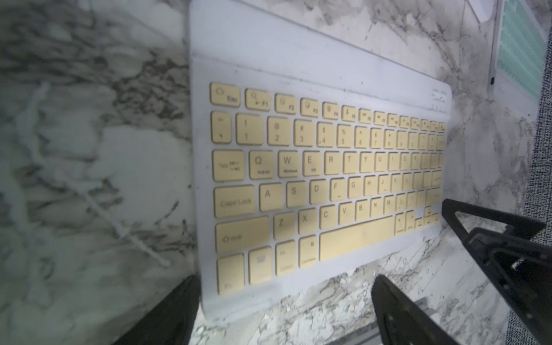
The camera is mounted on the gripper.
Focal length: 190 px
I need to know which is nearer the camera, the spot at pixel (280, 231) or the spot at pixel (321, 278).
spot at pixel (280, 231)
What depth does the camera see the spot at pixel (80, 243) at in centimetres? Roughly is fine. Number only.
7
I'm wondering how far the spot at pixel (80, 243) is from the spot at pixel (159, 104). Use centimetres. Roughly is fine. Number only.
6
